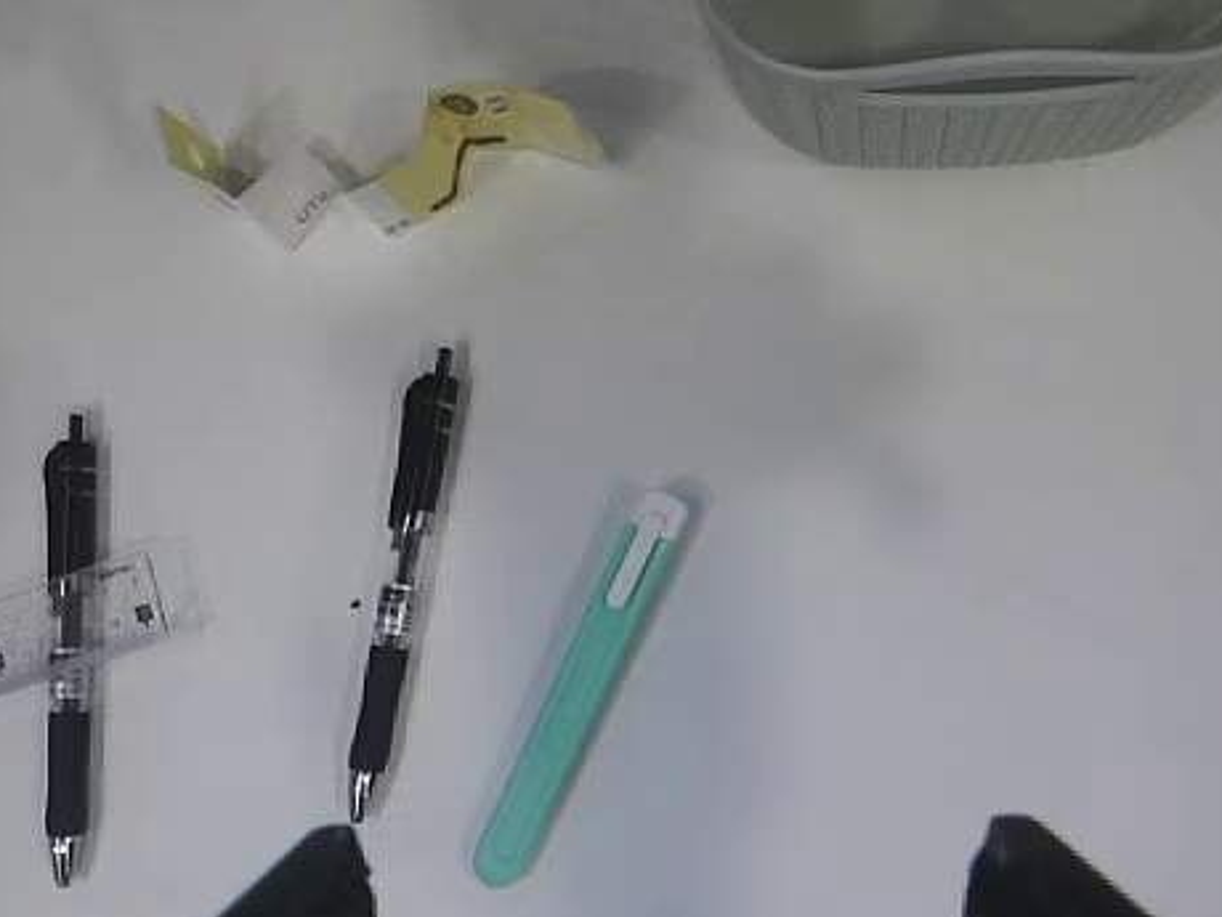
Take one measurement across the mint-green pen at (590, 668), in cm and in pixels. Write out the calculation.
Physical size ≈ 12.7 cm
Edges: (492, 883), (671, 494)
Apparent size = sqrt((671 - 492)^2 + (883 - 494)^2) = 428 px
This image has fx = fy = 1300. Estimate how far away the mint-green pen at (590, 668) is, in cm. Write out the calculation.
Depth = focal length * physical size / apparent size = 1300 * 12.7 / 428 = 38.6 cm
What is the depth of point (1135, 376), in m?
0.379
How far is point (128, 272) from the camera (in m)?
0.425
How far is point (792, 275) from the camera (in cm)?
39.6
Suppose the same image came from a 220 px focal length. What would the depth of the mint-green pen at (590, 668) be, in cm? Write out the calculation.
Depth = focal length * physical size / apparent size = 220 * 12.7 / 428 = 6.5 cm
